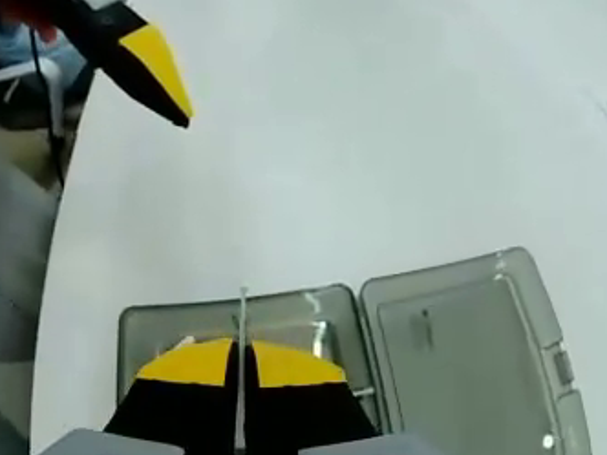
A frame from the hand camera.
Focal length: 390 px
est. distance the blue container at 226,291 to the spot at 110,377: No blue container in this image.
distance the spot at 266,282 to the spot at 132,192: 12.7 centimetres.
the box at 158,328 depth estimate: 18.0 centimetres.
